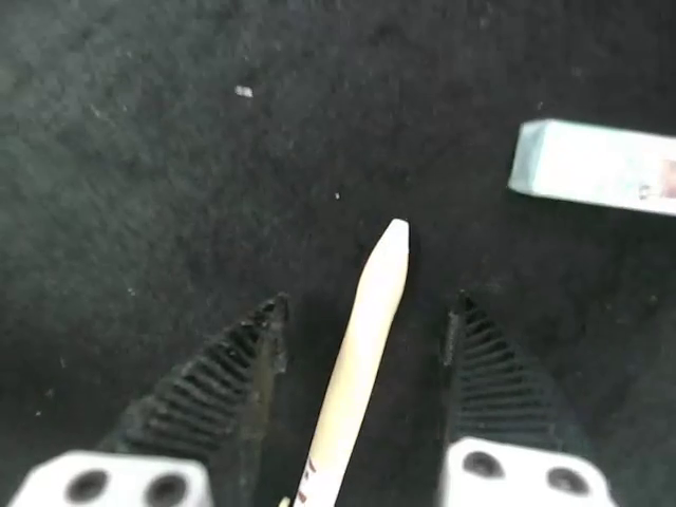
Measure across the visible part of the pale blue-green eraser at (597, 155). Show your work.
Actual size ≈ 1.8 cm
Endpoints: (590, 204), (602, 127)
Apparent size = √((602 − 590)² + (204 − 127)²) = 78 px
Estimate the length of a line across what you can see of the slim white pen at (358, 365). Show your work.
Actual size ≈ 1.2 cm
Endpoints: (337, 359), (377, 372)
Apparent size = √((377 − 337)² + (372 − 359)²) = 42 px
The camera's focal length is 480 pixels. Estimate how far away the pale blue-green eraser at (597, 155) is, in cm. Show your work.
Depth = focal length × actual size ÷ apparent size = 480 × 1.8 ÷ 78 = 11.1 cm
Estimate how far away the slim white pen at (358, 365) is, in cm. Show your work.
Depth = focal length × actual size ÷ apparent size = 480 × 1.2 ÷ 42 = 13.7 cm
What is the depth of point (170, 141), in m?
0.13
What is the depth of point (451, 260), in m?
0.13
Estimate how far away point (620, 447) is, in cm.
13.9
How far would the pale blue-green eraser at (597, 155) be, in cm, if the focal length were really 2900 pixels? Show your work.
Depth = focal length × actual size ÷ apparent size = 2900 × 1.8 ÷ 78 = 66.9 cm
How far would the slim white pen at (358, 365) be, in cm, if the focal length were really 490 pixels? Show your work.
Depth = focal length × actual size ÷ apparent size = 490 × 1.2 ÷ 42 = 14.0 cm
